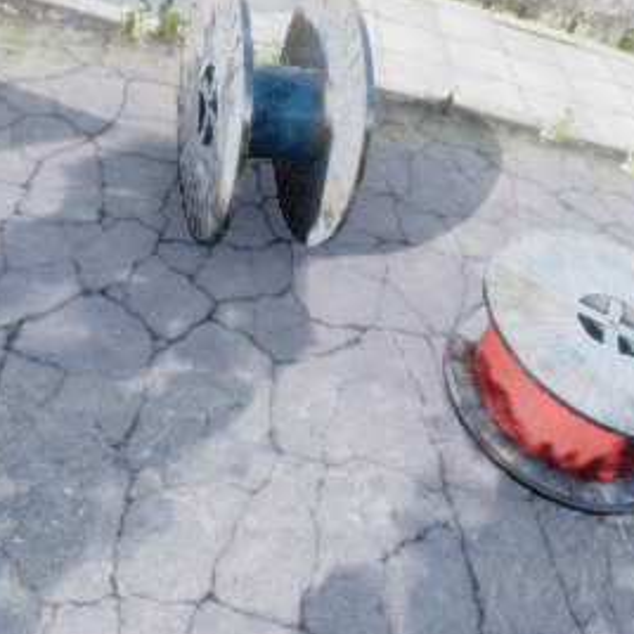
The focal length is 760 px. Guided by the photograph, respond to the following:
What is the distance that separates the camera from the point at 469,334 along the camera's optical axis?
6.18 metres

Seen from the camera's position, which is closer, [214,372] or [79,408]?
[79,408]

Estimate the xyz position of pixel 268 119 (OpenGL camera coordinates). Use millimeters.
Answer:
(-328, 1460, -5509)

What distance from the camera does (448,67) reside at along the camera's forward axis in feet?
31.7

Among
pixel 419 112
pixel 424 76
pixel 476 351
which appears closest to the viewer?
pixel 476 351

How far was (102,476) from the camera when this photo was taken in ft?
15.6

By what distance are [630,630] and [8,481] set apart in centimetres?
379

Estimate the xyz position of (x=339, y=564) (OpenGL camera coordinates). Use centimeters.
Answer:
(18, -141, -469)

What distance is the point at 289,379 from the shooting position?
5.52 meters

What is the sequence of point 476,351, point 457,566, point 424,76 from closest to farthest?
point 457,566
point 476,351
point 424,76

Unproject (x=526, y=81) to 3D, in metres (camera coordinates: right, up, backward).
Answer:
(2.96, 3.33, -10.02)

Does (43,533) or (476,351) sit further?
(476,351)

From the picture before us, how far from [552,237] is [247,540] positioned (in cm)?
326

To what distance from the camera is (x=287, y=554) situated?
15.3 feet

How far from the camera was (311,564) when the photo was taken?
15.3ft

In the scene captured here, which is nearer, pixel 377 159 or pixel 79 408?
pixel 79 408

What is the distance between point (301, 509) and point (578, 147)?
6.32 meters

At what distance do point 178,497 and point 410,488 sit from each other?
146cm

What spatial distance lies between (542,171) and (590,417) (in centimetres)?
448

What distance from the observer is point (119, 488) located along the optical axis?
4.72m

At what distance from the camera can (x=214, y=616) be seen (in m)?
4.36

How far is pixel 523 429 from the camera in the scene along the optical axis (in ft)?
17.8

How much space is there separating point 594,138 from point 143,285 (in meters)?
6.27
